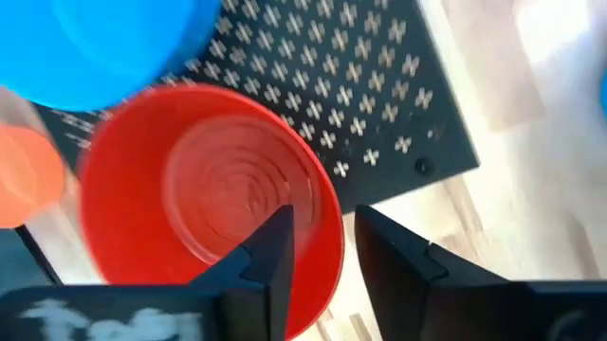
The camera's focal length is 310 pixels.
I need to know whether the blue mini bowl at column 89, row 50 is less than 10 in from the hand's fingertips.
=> Yep
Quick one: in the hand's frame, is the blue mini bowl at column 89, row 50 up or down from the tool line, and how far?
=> 2.3 in up
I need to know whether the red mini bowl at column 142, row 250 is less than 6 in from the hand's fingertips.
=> Yep
